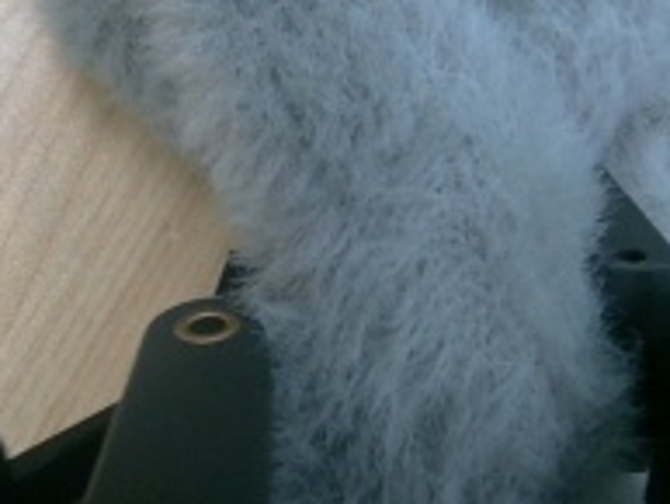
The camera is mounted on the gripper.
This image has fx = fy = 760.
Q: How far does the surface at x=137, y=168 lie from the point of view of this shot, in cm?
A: 12.1 cm
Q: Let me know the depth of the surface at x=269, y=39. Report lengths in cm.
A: 8.4 cm
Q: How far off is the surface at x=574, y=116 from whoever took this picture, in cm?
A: 9.8 cm
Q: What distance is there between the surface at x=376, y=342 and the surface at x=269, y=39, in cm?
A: 3.6 cm
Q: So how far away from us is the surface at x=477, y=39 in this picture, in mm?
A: 90 mm
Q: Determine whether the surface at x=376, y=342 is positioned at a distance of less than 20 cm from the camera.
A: yes
